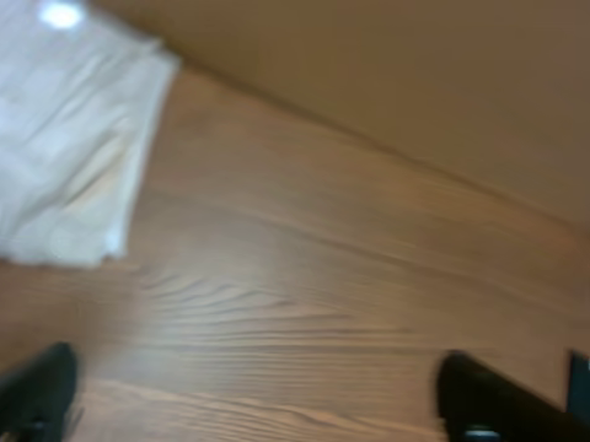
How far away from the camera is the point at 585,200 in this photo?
2.202ft

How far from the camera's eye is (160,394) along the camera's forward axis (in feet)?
1.328

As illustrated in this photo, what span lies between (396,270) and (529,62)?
0.294 metres

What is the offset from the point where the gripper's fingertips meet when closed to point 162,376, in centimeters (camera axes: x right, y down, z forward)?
(-13.0, 13.1, 31.5)

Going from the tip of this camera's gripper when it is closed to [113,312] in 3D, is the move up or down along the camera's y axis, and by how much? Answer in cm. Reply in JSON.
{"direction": "down", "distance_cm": 6.2}

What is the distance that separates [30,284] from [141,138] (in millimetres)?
188

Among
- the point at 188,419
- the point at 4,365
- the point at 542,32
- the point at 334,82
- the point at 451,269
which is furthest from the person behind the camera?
the point at 451,269

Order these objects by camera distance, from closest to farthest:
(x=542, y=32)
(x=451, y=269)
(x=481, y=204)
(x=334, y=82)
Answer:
1. (x=542, y=32)
2. (x=334, y=82)
3. (x=451, y=269)
4. (x=481, y=204)

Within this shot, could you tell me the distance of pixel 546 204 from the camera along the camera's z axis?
710mm

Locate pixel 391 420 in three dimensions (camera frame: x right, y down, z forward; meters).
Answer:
(0.123, 0.258, 0.524)

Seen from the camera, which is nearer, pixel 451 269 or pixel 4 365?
pixel 4 365

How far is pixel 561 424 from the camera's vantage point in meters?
0.064

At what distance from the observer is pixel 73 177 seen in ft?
1.160

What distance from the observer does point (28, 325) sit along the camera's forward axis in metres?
0.363

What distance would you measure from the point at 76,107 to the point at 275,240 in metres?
0.267

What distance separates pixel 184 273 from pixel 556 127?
473 mm

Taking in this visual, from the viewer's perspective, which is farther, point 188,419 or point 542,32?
point 188,419

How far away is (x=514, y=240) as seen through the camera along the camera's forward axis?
0.702 meters

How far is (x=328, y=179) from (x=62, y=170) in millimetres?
332

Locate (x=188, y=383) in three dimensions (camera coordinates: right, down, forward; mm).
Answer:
(-115, 176, 420)

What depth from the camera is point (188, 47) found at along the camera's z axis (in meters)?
0.471

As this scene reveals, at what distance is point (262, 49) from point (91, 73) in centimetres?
18.8

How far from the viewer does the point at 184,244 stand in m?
0.449

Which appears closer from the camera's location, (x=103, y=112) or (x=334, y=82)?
(x=103, y=112)

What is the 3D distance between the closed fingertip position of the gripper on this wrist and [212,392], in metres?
0.378

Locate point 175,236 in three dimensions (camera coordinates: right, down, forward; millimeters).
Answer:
(-137, 18, 445)

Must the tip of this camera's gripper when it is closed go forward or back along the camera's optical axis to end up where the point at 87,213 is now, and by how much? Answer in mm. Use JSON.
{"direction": "forward", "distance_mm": 253}
